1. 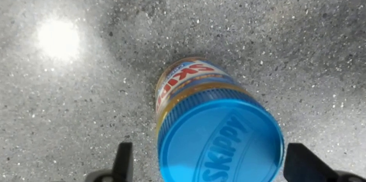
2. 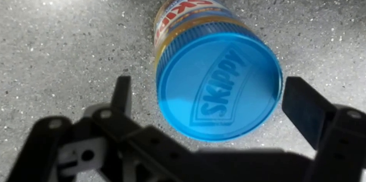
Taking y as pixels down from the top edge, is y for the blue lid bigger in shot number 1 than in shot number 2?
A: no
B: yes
B
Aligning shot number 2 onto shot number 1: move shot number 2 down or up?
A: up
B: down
B
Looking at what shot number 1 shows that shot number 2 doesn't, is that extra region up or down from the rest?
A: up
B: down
A
